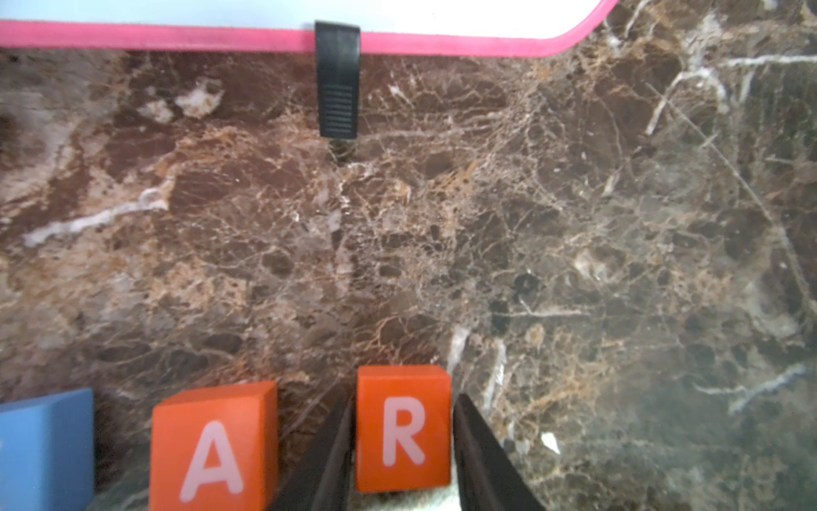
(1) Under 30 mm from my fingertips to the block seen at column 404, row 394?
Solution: yes
